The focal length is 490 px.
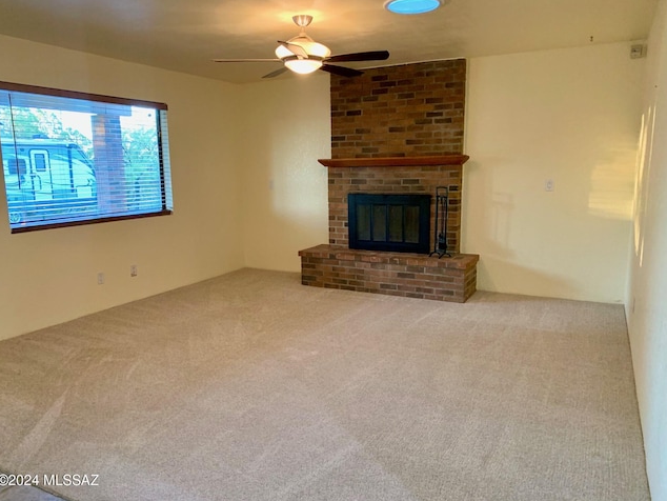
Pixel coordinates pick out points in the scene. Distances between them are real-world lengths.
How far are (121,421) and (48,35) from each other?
3.02 meters

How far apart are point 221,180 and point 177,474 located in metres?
4.35

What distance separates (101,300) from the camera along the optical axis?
4.64m

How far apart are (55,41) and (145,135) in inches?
48.5

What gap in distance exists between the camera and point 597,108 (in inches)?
174

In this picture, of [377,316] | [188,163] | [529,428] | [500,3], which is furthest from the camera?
[188,163]

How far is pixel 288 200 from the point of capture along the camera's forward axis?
6.09m

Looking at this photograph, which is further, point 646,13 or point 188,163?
point 188,163

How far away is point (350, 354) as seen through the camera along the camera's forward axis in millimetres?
3432

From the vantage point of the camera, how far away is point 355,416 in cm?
260

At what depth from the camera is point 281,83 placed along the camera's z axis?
5.86 meters

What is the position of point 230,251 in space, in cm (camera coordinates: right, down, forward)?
(-132, 1, 627)

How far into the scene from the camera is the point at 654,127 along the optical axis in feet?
9.68

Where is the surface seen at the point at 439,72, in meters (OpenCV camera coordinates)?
(1.07, -1.81, 4.94)

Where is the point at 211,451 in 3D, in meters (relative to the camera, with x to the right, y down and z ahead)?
(-0.57, 0.95, 2.30)

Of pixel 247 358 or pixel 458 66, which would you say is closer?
pixel 247 358

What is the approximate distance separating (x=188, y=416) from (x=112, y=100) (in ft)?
10.7

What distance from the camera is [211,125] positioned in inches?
228

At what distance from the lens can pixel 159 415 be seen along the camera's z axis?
2.64 metres

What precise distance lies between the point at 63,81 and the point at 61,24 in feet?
2.58

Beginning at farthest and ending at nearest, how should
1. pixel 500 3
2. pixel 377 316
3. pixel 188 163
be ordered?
pixel 188 163, pixel 377 316, pixel 500 3

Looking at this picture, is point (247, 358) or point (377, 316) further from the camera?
point (377, 316)

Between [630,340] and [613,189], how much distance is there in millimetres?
1594
